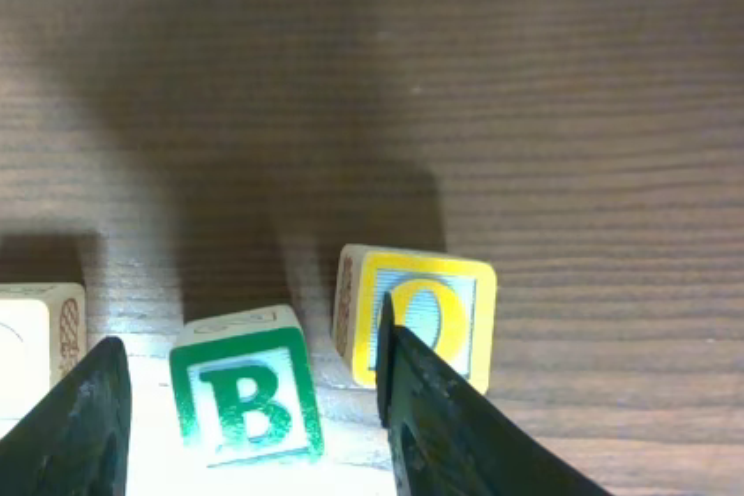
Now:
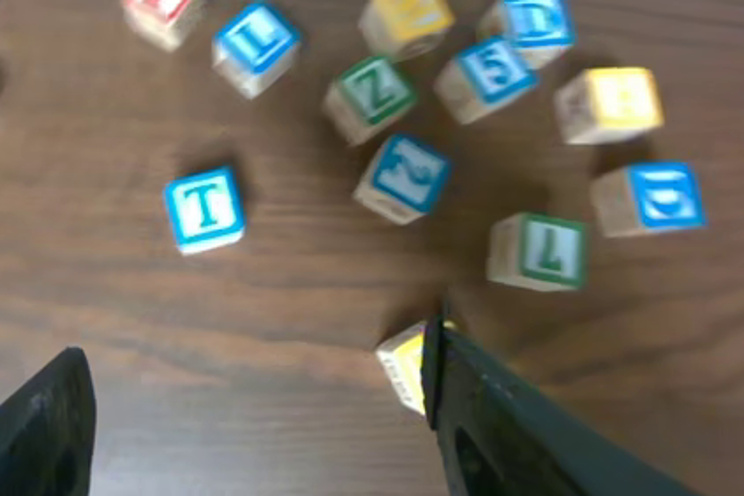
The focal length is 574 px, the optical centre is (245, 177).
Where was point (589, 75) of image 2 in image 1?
out of view
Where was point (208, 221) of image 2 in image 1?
out of view
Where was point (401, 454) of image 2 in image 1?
out of view
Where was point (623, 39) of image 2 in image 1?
out of view
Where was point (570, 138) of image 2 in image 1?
out of view
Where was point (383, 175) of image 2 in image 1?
out of view
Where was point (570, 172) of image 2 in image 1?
out of view
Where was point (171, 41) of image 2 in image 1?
out of view
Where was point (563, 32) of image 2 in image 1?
out of view
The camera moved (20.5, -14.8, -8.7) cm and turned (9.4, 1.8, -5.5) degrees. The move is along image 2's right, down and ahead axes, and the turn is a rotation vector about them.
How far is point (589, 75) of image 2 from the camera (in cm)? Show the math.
Match in image 1: out of view, so can't triangulate
Depth ≈ 28.4 cm
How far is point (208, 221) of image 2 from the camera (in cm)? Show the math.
Match in image 1: out of view, so can't triangulate
Depth ≈ 25.5 cm
